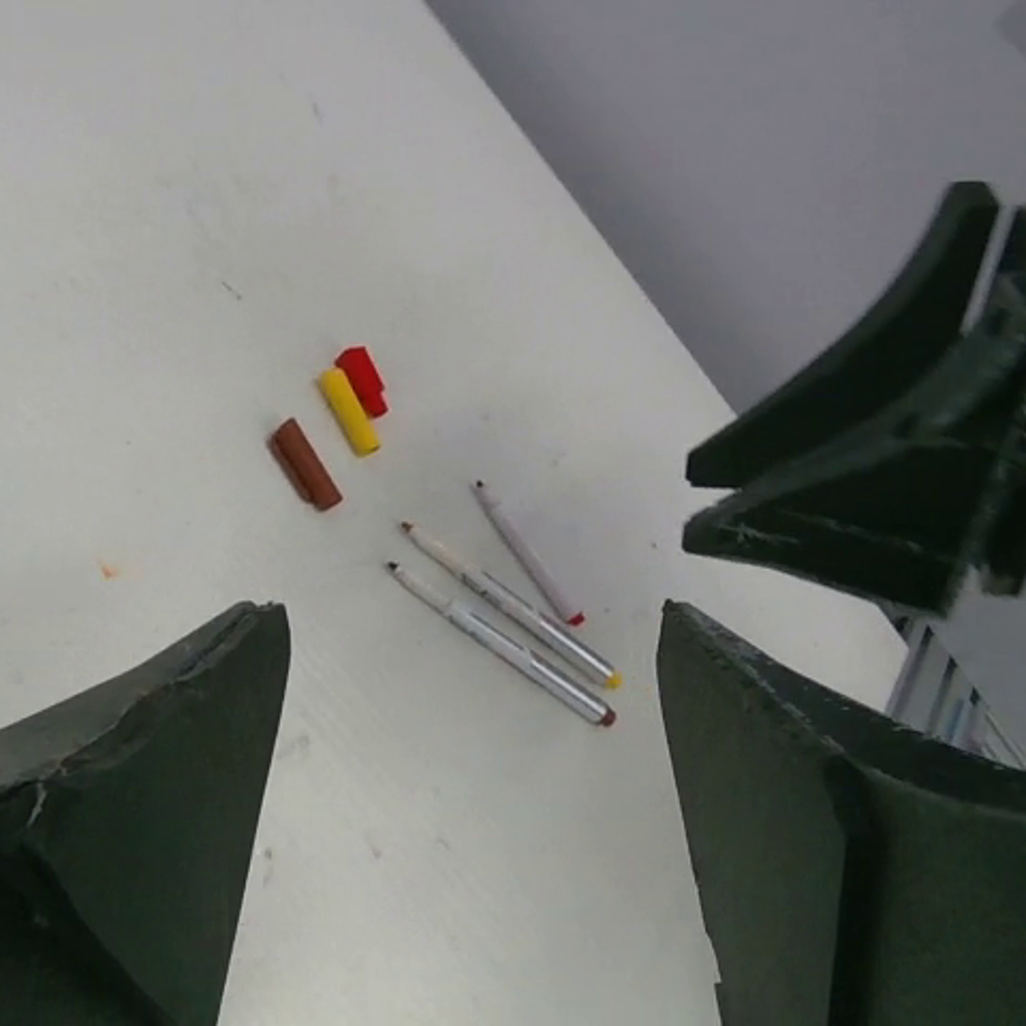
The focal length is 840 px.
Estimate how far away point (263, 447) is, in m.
0.36
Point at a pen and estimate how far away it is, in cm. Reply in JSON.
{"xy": [569, 693], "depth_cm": 39.1}
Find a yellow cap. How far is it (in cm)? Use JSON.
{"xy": [336, 390], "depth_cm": 38.2}
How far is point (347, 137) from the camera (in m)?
0.47
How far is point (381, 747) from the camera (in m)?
0.33
